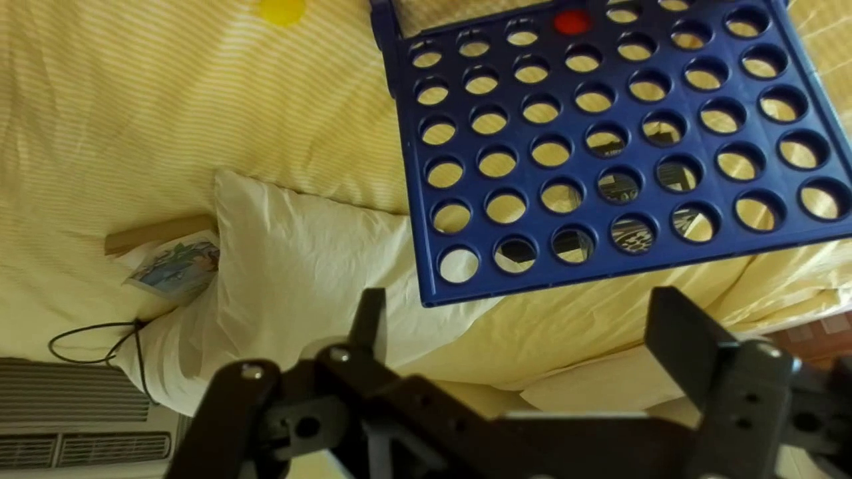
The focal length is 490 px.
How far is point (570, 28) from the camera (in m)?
0.333
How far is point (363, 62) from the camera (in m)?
0.425
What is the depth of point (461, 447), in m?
0.080
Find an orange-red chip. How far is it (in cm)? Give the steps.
Position in the image: (573, 21)
Edges: (554, 21), (590, 21)
Apparent size = 590 - 554 = 36 px
Physical size ~ 2.4 cm
Distance = focal length * physical size / apparent size = 490 * 2.4 / 36 = 32.7 cm
